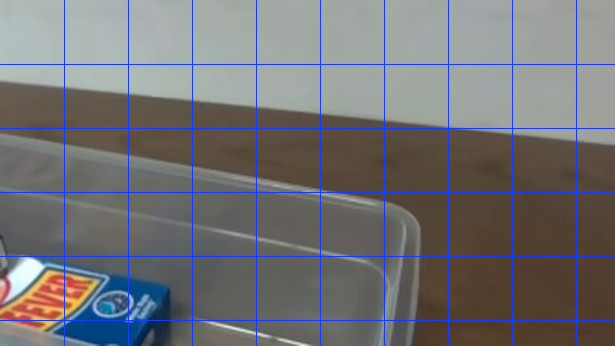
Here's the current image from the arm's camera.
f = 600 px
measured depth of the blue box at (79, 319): 0.292 m
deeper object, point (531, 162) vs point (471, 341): point (531, 162)
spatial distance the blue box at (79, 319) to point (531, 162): 0.432 m
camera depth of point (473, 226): 0.462 m
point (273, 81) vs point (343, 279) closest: point (343, 279)
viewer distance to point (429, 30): 0.566 m
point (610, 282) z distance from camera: 0.413 m
